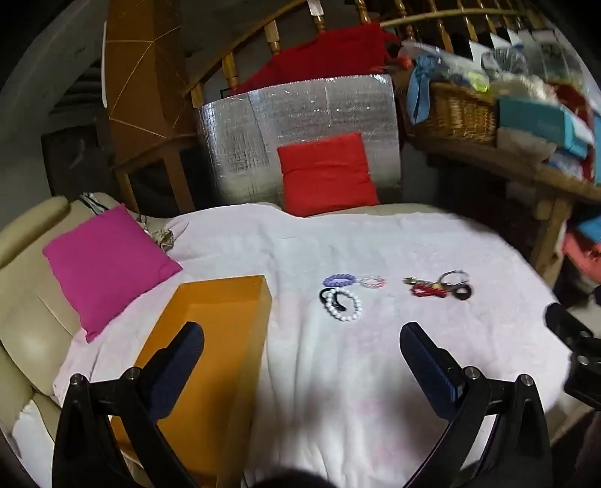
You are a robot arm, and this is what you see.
### Identify the one closer to the camera: the spot at (223, 94) or the spot at (248, 219).
The spot at (248, 219) is nearer.

### Can you tell me which is farther away, the spot at (487, 169) or the spot at (391, 191)?
The spot at (391, 191) sits farther back.

### the depth at the spot at (310, 341), in inches? No need to be exact.
Approximately 14 inches.

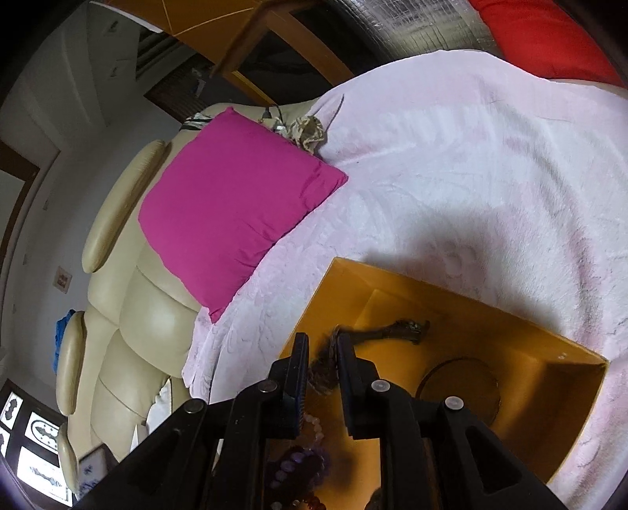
### Identify the one closer to the camera: the spot at (493, 126) or the spot at (508, 293).
The spot at (508, 293) is nearer.

### Can you tell me which is farther away, the spot at (386, 207) or the spot at (441, 182)?
The spot at (386, 207) sits farther back.

### the depth at the spot at (154, 309), in inches? No need to be exact.
Approximately 21 inches.

